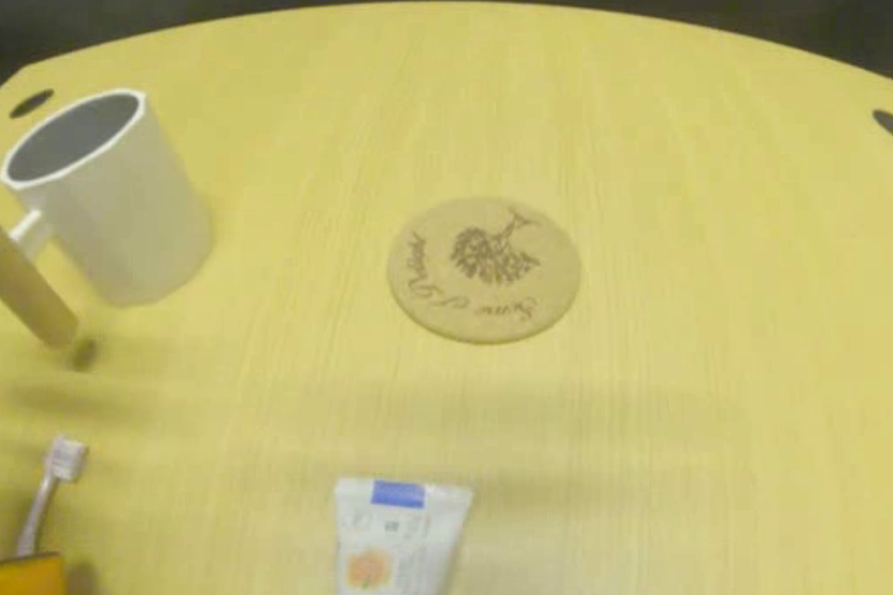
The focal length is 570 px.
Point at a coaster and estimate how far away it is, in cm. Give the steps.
Pixel: (479, 256)
Opposite edges: (389, 270), (579, 270)
Size in pixels = 579 − 389 = 190 px
Actual size ≈ 9.1 cm
Depth = focal length × actual size / size in pixels = 570 × 9.1 / 190 = 27.3 cm
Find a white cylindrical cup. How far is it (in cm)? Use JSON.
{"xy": [96, 177], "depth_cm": 19.1}
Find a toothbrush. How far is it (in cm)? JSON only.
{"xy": [64, 459], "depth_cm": 21.8}
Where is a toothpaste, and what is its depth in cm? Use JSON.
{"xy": [401, 518], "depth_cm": 19.3}
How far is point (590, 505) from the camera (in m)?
0.204
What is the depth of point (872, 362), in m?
0.218
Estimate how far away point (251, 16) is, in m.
0.476
